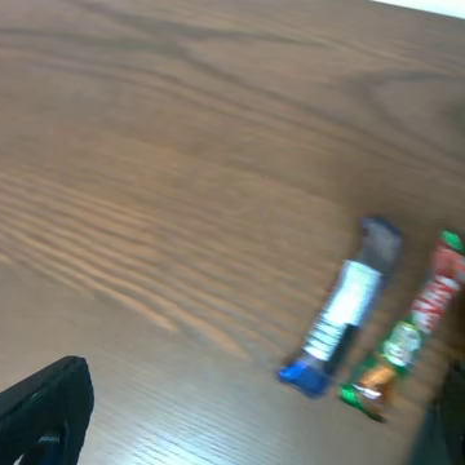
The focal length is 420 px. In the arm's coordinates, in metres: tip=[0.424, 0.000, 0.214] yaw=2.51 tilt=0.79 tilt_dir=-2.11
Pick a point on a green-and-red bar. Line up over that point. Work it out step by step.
Green-and-red bar: pixel (415, 322)
Where the gripper would land: (286, 378)
Gap right in the image ≈ 0.086 m
Gap up in the image ≈ 0.036 m
Image right, in the arm's axes = (cos(yaw), sin(yaw)) = (cos(2.51), sin(2.51)) = (-0.807, 0.590)
Image up, in the arm's axes = (-sin(yaw), cos(yaw)) = (-0.590, -0.807)
Move = gap right * image right + gap up * image up = 0.086 * (-0.807, 0.590) + 0.036 * (-0.590, -0.807) = (-0.091, 0.022) m
Target = tip + move = (0.424, 0.000) + (-0.091, 0.022) = (0.333, 0.022) m
Length of the move = sqrt((-0.091)^2 + 0.022^2) = 0.094 m
Already lined up (within 0.02 m)? 0.094 >= 0.02, so no
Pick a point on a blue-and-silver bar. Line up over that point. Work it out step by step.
Blue-and-silver bar: pixel (342, 310)
Where the gripper would land: (286, 378)
Gap right in the image ≈ 0.039 m
Gap up in the image ≈ 0.045 m
Image right, in the arm's axes = (cos(yaw), sin(yaw)) = (cos(2.51), sin(2.51)) = (-0.807, 0.590)
Image up, in the arm's axes = (-sin(yaw), cos(yaw)) = (-0.590, -0.807)
Move = gap right * image right + gap up * image up = 0.039 * (-0.807, 0.590) + 0.045 * (-0.590, -0.807) = (-0.058, -0.013) m
Target = tip + move = (0.424, 0.000) + (-0.058, -0.013) = (0.366, -0.013) m
Length of the move = sqrt((-0.058)^2 + (-0.013)^2) = 0.059 m
Already lined up (within 0.02 m)? 0.059 >= 0.02, so no
